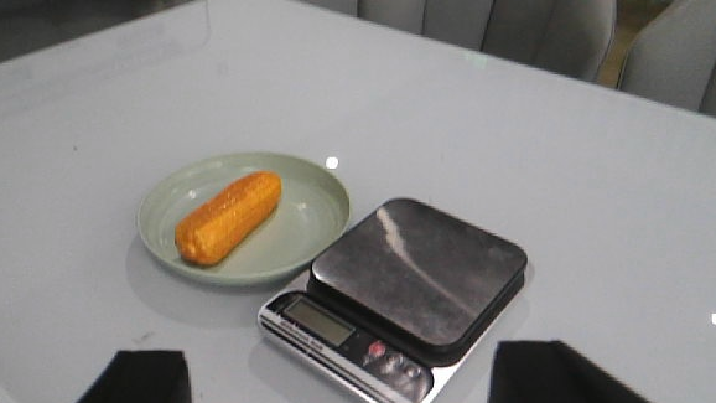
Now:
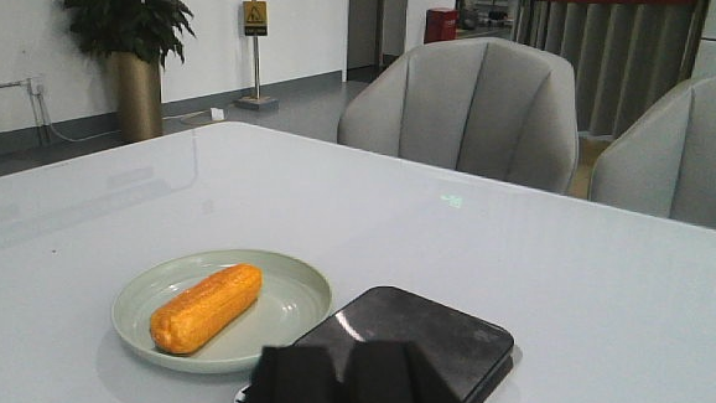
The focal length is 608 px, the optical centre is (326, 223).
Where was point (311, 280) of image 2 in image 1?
[330, 188]
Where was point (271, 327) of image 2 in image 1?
[292, 237]
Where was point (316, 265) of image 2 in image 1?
[334, 171]
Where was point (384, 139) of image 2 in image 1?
[408, 6]
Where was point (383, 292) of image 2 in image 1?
[401, 204]
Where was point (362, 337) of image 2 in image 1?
[379, 254]
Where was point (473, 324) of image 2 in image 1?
[489, 240]
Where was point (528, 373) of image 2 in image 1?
[539, 286]
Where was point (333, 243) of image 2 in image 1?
[352, 141]
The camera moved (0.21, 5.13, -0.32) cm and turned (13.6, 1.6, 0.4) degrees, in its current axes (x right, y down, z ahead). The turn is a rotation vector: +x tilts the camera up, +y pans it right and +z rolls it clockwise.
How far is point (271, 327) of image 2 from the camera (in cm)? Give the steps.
In image 1: (292, 237)
Lens distortion: small
Without the rotation = (292, 237) rotated by (-13.6, -1.6, -0.4) degrees = (274, 385)
Shift in y = 385 - 327 = 58 px
Pixels from centre = 385 - 223 = 162 px
Depth = (focal length * move down - pixels from centre * move ahead) / shift = (608 * 5.13 - 162 * (-0.32)) / 58 = (3119.04 - (-51.84)) / 58 = 3170.88 / 58 = 54.7 cm
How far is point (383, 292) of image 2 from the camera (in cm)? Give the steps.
In image 1: (401, 204)
Lens distortion: small
Without the rotation = (401, 204) rotated by (-13.6, -1.6, -0.4) degrees = (386, 349)
Shift in y = 349 - 292 = 57 px
Pixels from centre = 349 - 223 = 126 px
Depth = (focal length * move down - pixels from centre * move ahead) / shift = (608 * 5.13 - 126 * (-0.32)) / 57 = (3119.04 - (-40.32)) / 57 = 3159.36 / 57 = 55.4 cm
